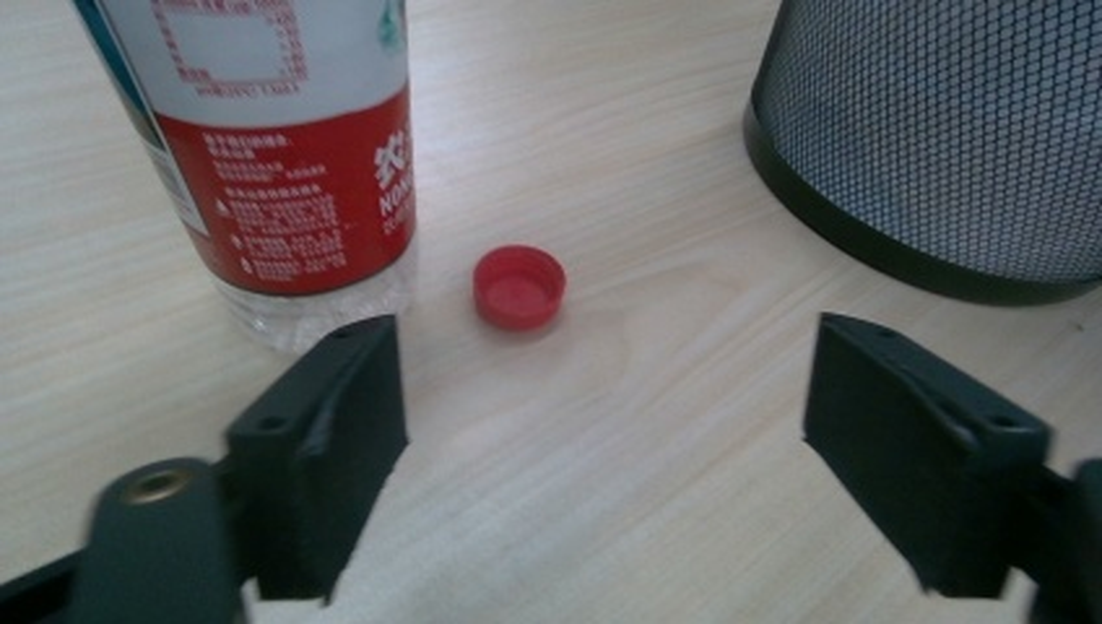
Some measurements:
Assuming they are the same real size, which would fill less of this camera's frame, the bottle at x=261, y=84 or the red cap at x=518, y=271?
The red cap

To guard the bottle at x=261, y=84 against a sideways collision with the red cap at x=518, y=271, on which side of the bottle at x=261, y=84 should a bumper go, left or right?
Right

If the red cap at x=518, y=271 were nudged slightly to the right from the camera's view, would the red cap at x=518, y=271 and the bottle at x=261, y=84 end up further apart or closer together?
Further apart

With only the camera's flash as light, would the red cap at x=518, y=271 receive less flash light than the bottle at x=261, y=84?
Yes

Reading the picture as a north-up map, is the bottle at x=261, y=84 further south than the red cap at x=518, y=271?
No

